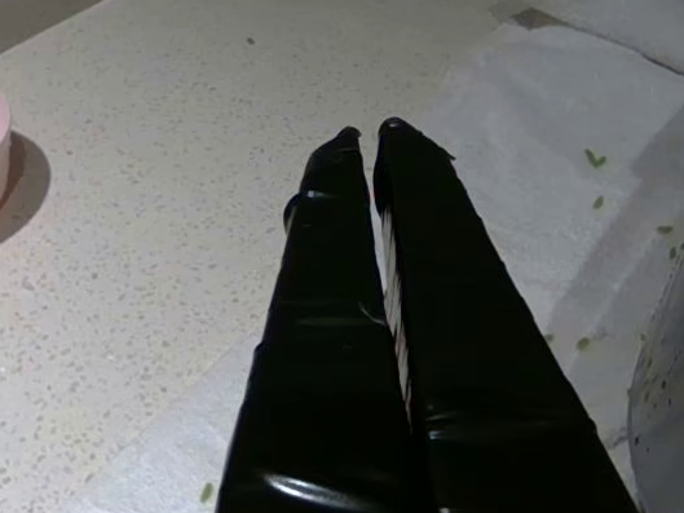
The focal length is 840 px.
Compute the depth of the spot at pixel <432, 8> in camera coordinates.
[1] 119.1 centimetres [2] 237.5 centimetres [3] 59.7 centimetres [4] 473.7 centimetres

[3] 59.7 centimetres

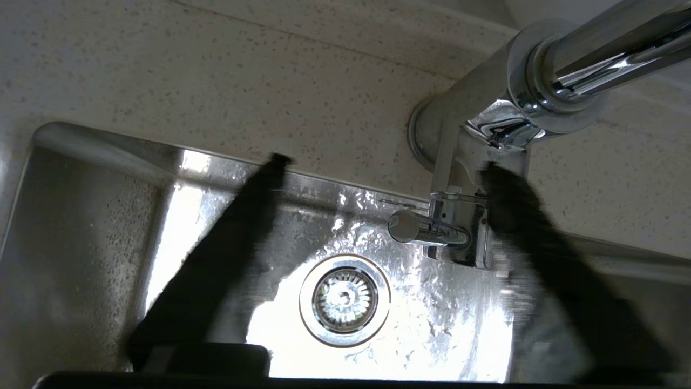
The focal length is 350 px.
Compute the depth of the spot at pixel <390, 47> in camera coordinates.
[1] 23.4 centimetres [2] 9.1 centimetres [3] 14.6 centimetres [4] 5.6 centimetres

[1] 23.4 centimetres

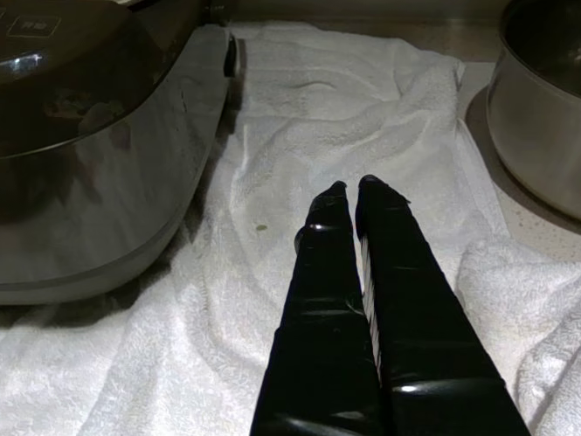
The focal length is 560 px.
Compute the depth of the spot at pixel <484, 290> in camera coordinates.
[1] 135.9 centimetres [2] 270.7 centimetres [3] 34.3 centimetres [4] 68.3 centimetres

[3] 34.3 centimetres

